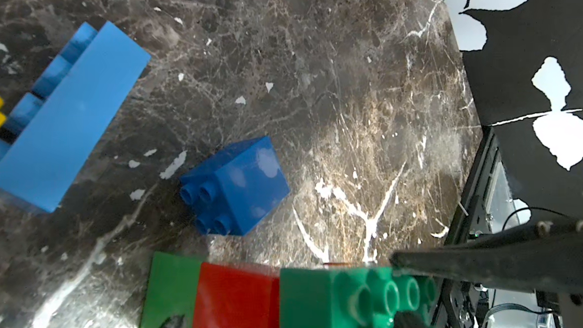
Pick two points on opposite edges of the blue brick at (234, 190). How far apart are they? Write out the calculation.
Physical size ≈ 4.7 cm
Edges: (194, 211), (280, 167)
Size in pixels = √((280 - 194)² + (211 - 167)²) = 97 px
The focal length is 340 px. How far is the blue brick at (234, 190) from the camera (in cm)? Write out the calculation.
Distance from the camera = focal length × physical size / size in pixels = 340 × 4.7 / 97 = 16.5 cm
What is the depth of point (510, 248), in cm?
10.3
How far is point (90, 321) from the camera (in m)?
0.135
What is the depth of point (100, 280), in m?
0.140
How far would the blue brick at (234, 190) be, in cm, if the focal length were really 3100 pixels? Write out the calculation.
Distance from the camera = focal length × physical size / size in pixels = 3100 × 4.7 / 97 = 150.2 cm
